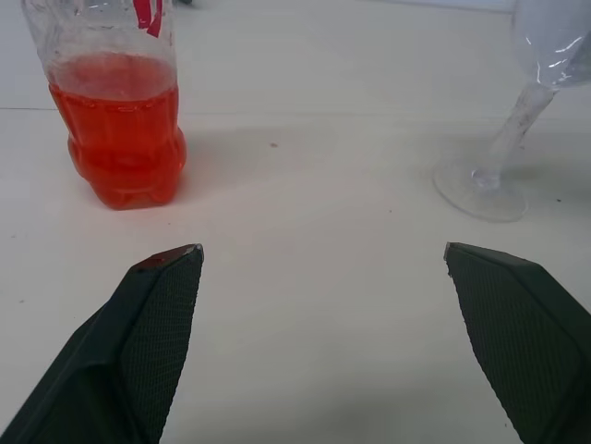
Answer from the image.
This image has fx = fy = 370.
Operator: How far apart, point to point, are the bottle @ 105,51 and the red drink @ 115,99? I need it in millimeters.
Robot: 22 millimeters
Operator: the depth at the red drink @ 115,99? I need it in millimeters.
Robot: 167 millimeters
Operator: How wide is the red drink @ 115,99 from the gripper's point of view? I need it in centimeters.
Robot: 5.4 centimeters
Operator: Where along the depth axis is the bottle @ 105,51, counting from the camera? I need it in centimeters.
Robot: 15.1 centimeters
